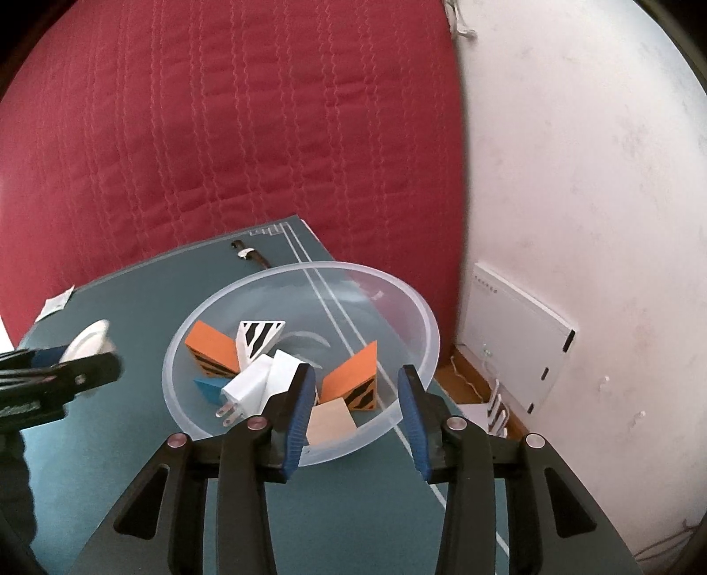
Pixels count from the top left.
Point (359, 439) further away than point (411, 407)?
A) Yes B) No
A) Yes
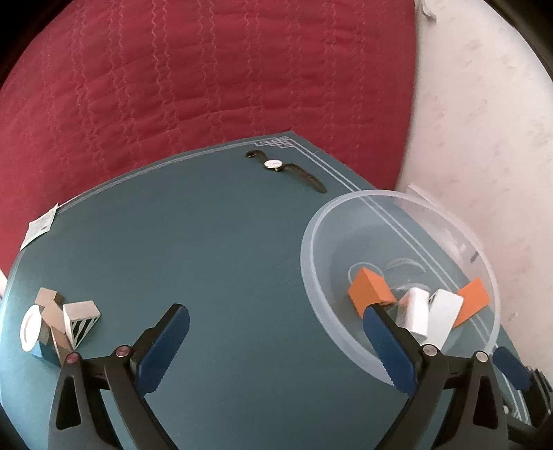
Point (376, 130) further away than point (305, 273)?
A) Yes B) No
A) Yes
